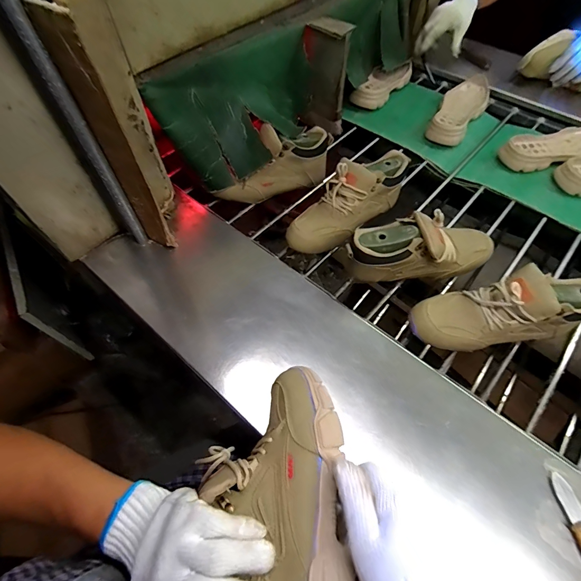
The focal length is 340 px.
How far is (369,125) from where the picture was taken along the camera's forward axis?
2.872 ft

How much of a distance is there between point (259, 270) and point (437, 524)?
1.445ft

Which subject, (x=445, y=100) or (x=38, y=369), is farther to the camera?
(x=38, y=369)

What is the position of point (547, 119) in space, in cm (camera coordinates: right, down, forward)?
(66.9, -44.6, 87.8)

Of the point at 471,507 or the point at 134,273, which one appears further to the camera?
the point at 134,273

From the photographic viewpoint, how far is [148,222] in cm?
57.3

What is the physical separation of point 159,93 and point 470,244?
0.577 meters

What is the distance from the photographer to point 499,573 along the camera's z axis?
0.382m

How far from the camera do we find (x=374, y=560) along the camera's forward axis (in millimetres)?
260

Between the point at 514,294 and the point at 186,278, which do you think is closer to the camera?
the point at 514,294

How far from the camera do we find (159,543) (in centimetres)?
27.9

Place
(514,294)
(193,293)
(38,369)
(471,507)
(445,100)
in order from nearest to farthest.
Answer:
(471,507)
(514,294)
(193,293)
(445,100)
(38,369)

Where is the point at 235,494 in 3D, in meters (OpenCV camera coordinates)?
(-0.053, 0.195, 0.322)

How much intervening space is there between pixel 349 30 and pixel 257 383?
681 millimetres

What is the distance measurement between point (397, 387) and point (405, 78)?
2.915 ft

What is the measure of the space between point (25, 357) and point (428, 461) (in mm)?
1061

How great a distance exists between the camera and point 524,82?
92.9 centimetres

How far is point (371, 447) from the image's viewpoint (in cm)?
44.3

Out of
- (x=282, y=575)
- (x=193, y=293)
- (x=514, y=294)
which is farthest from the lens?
(x=193, y=293)

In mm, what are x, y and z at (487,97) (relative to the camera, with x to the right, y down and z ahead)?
(519, -508, 887)

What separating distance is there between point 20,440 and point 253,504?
0.836 feet

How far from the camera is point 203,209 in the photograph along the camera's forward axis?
69.5cm

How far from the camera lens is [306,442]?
343 millimetres
